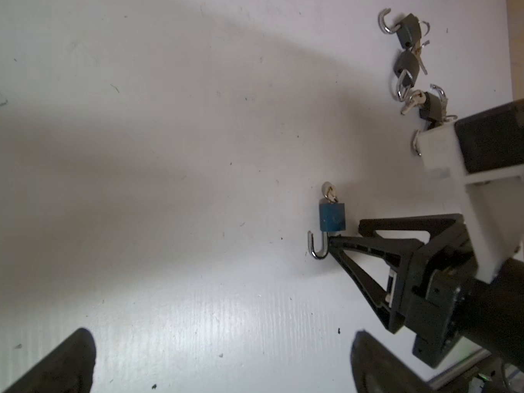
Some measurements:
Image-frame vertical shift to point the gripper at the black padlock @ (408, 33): Up
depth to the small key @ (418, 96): 32 cm
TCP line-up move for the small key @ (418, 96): 25 cm right; 5 cm up
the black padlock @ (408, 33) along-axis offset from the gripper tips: 30 cm
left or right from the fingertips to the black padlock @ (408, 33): Right
